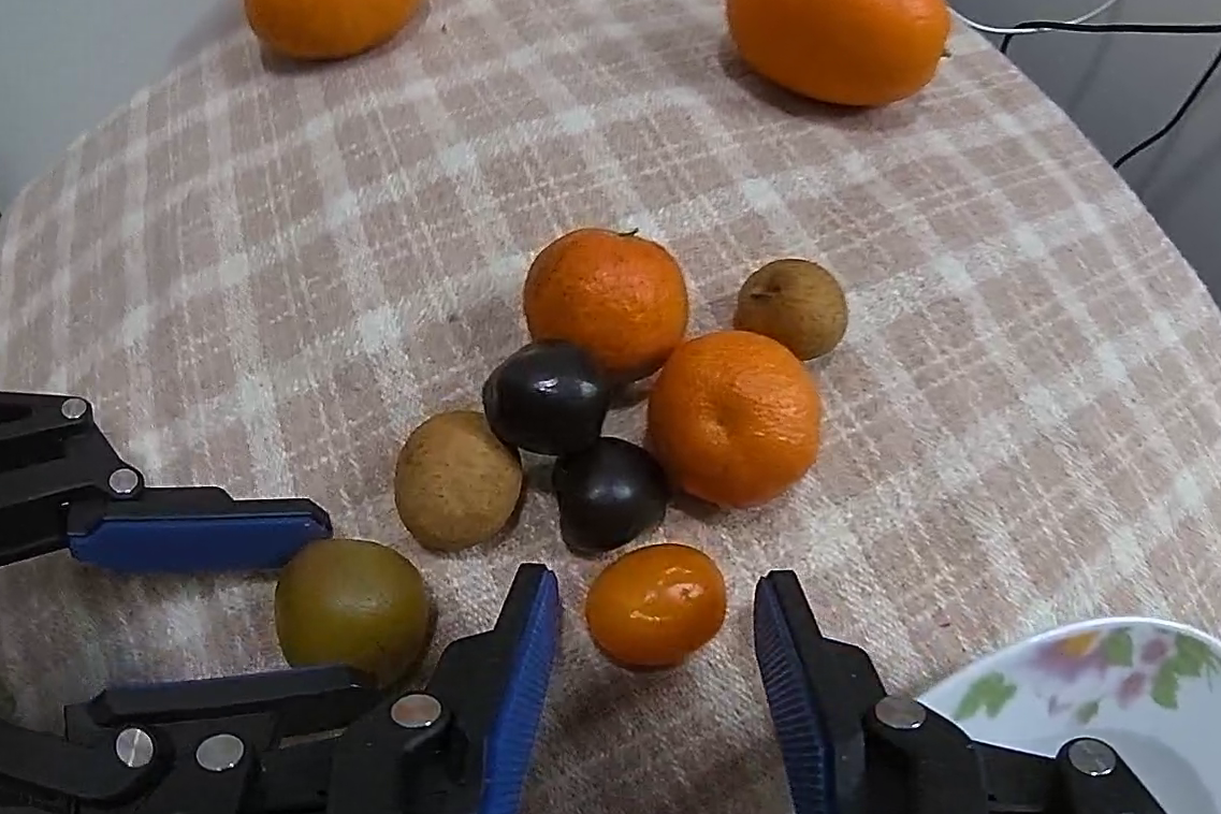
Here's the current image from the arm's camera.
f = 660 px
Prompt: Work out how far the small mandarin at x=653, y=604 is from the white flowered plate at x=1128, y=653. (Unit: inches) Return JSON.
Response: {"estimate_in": 4.1}

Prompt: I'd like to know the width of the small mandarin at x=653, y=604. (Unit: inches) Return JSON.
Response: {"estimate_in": 1.1}

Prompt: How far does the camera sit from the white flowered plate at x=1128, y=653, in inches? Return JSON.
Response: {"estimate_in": 4.3}

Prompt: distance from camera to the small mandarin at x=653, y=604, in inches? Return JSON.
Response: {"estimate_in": 4.8}

